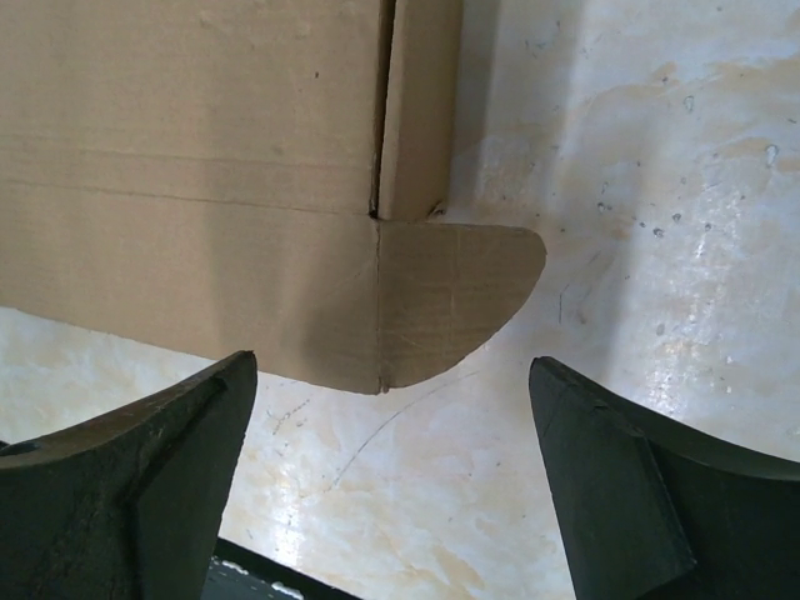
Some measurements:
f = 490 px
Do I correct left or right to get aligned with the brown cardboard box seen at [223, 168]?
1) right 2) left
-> 2
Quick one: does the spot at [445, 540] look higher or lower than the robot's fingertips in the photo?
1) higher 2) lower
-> 2
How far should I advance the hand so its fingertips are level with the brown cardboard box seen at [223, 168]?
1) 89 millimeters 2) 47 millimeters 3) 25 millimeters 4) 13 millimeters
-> 2
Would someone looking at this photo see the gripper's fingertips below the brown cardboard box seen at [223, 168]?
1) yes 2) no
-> 1
